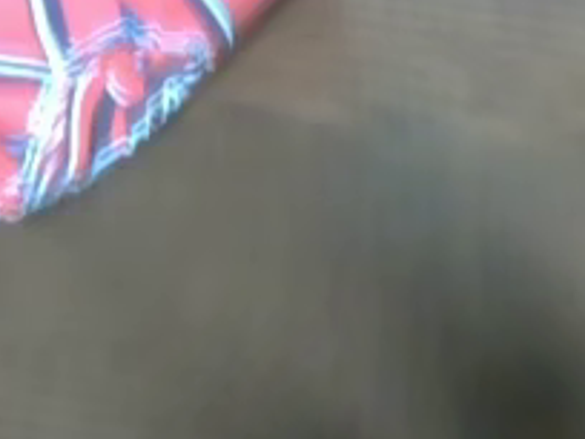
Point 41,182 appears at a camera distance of 34.7 cm.
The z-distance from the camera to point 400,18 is 39.5 cm.
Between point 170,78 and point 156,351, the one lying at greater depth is point 170,78.
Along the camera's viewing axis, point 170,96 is 36.9 cm out.
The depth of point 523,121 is 35.5 cm.
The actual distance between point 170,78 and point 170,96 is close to 0.7 cm.
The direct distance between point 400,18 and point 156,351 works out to 17.3 cm.
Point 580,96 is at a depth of 36.0 cm.
